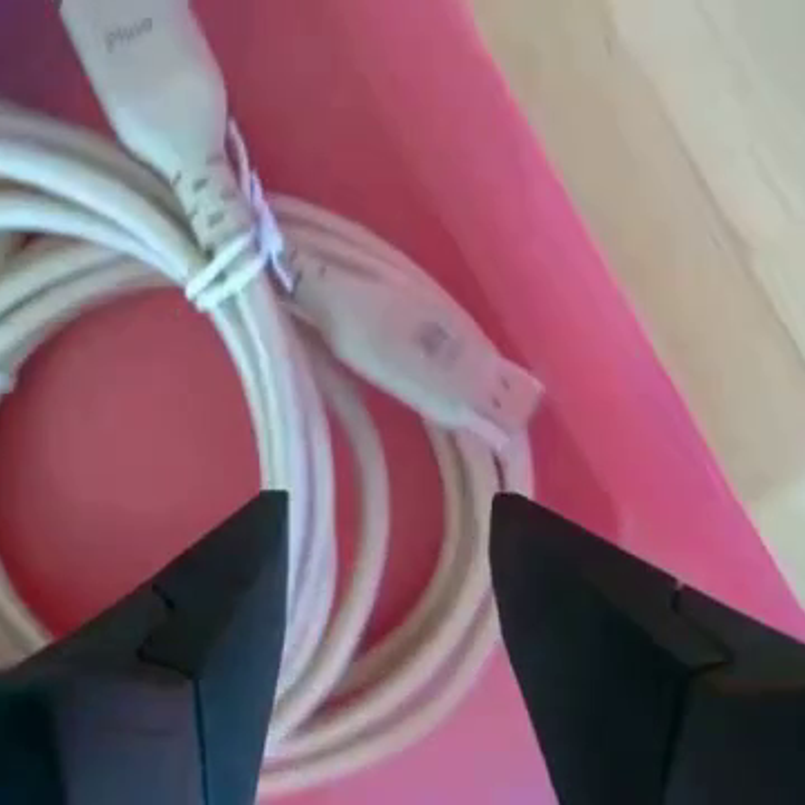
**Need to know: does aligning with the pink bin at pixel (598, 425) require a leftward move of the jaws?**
no

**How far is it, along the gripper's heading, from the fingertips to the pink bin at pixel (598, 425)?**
57 millimeters

